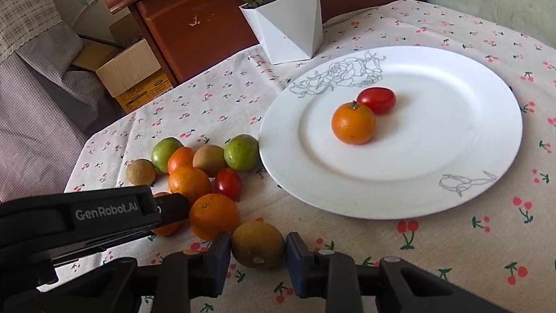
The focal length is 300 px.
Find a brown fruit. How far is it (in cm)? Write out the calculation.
Position in the image: (257, 244)
Edges: (258, 219), (258, 268)
Size in the image = 268 - 219 = 49 px
True size ≈ 2.2 cm
Depth = focal length · true size / size in the image = 300 · 2.2 / 49 = 13.5 cm
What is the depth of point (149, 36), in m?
0.383
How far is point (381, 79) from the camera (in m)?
0.247
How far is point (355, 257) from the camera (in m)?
0.148
